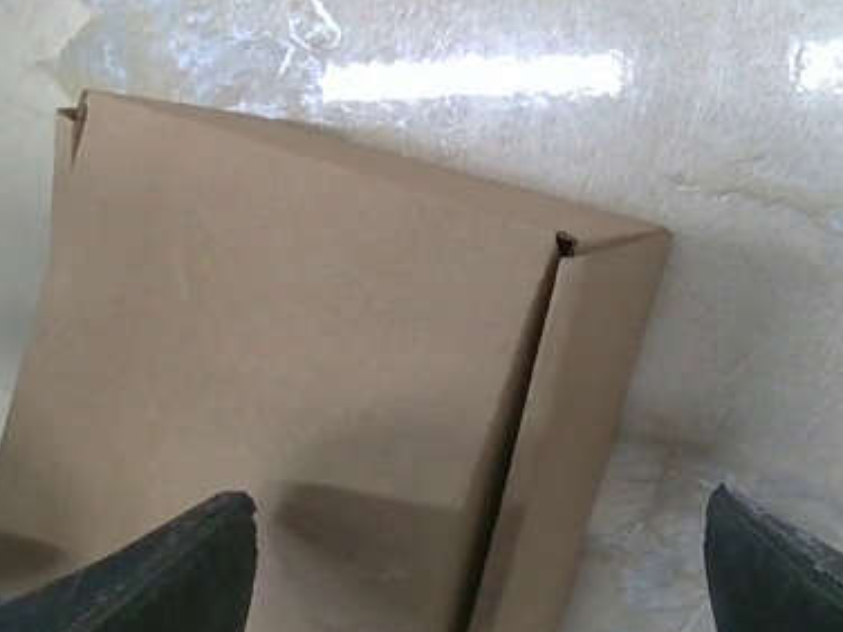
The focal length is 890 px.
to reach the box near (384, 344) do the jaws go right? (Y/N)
N
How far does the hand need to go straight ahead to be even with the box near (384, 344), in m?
0.022 metres
